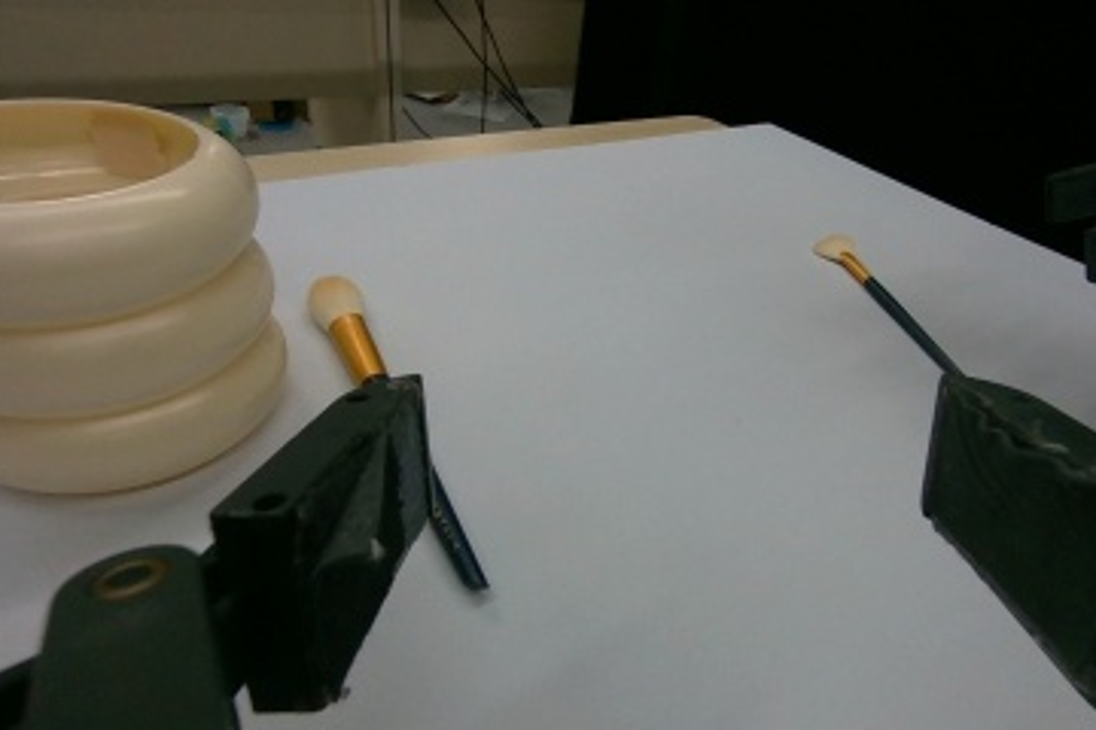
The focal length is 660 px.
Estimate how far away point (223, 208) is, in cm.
19.7
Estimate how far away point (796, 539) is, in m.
0.25
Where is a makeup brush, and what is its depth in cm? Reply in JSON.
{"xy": [835, 250], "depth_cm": 45.5}
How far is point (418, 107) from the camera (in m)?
2.35
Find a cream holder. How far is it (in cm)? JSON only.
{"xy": [132, 333], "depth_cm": 18.5}
